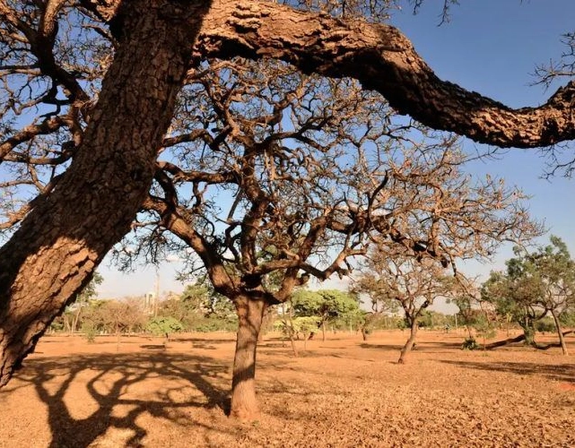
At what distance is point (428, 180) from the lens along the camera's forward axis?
27.5ft

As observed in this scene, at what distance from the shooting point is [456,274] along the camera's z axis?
24.3 ft

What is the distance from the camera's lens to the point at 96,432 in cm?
834

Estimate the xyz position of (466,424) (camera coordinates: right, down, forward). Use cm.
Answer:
(386, 433, 851)

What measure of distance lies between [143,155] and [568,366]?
2284cm

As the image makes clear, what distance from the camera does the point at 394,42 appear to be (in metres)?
2.58

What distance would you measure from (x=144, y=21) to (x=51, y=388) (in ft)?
47.5

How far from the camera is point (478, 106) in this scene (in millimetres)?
2695

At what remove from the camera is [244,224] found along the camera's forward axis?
8508 millimetres

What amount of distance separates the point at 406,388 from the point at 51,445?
10.2 meters

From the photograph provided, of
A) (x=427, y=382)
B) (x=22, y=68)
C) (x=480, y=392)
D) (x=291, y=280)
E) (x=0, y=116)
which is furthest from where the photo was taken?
(x=427, y=382)

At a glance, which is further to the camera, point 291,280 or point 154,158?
point 291,280

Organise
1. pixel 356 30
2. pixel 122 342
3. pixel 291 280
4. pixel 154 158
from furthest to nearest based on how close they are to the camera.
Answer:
pixel 122 342 → pixel 291 280 → pixel 356 30 → pixel 154 158

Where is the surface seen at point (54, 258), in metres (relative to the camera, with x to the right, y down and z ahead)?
(-0.96, 0.14, 1.61)

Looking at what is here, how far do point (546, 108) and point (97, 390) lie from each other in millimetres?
13936

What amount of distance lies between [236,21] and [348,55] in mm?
748

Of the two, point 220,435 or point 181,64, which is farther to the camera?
point 220,435

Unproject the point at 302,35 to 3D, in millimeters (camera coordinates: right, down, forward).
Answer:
(99, -1221, 2545)

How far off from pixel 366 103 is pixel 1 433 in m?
10.8

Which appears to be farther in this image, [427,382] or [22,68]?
[427,382]

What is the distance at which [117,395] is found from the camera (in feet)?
39.0

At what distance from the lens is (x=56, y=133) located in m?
8.77

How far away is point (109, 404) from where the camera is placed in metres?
10.7
